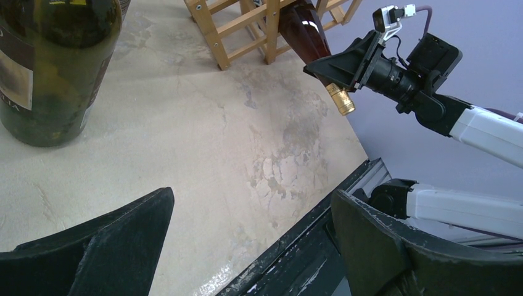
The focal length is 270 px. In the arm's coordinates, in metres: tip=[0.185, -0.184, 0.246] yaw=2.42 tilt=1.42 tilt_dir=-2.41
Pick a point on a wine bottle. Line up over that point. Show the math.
Wine bottle: pixel (58, 33)
Going straight down, the gripper lands at: (131, 251)
Error right in the picture ≈ -0.119 m
Error up in the picture ≈ 0.095 m
Picture right, in the arm's axes = (cos(yaw), sin(yaw)) = (cos(2.42), sin(2.42)) = (-0.751, 0.661)
Picture up, in the arm's axes = (-sin(yaw), cos(yaw)) = (-0.661, -0.751)
Move = error right * picture right + error up * picture up = -0.119 * (-0.751, 0.661) + 0.095 * (-0.661, -0.751) = (0.027, -0.150) m
Goal = tip + move = (0.185, -0.184) + (0.027, -0.150) = (0.212, -0.334) m
Distance to move = sqrt(0.027^2 + (-0.150)^2) = 0.152 m
Lined up to begin with (within 0.02 m)? 0.152 >= 0.02, so no
